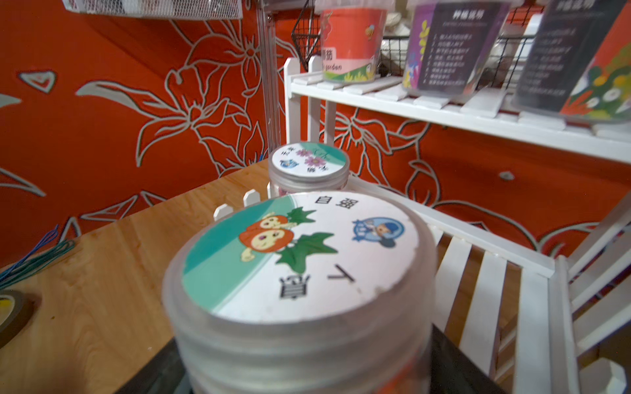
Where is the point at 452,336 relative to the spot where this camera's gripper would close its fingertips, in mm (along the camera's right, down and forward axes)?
(116, 58, 84)

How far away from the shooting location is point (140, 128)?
512 mm

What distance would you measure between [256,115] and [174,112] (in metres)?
0.241

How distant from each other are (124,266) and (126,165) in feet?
0.814

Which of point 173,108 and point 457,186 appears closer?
point 457,186

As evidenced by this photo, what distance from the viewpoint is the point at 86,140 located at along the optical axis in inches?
17.92

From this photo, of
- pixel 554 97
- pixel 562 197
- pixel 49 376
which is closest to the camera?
pixel 554 97

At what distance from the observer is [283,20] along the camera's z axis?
1.945 ft

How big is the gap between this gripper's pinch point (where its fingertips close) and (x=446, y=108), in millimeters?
158

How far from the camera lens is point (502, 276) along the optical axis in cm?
21.7

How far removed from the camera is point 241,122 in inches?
27.25

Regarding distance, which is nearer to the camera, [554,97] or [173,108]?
[554,97]

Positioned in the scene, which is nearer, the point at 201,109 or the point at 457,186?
the point at 457,186

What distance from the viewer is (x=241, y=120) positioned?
69.0cm

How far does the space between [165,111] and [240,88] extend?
0.698 feet

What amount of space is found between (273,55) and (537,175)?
660mm

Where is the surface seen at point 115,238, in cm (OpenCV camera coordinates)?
(-38.3, 8.6, 43.8)

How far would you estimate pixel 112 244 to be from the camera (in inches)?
16.73

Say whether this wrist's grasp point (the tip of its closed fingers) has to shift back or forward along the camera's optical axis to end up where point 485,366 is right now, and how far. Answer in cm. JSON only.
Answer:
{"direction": "forward", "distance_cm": 6.1}

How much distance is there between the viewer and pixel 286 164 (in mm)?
214

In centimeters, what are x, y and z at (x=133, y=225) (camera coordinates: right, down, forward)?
(-37.3, 6.5, 46.9)

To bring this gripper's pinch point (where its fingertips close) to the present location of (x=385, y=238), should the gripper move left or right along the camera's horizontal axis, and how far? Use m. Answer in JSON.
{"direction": "right", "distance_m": 0.026}

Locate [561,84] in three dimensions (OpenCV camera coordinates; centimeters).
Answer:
(13.7, -5.4, 11.9)

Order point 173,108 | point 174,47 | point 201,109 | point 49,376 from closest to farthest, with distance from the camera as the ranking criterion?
point 49,376 → point 174,47 → point 173,108 → point 201,109

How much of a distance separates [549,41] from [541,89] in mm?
23

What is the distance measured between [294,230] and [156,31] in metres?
0.606

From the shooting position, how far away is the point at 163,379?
0.062 m
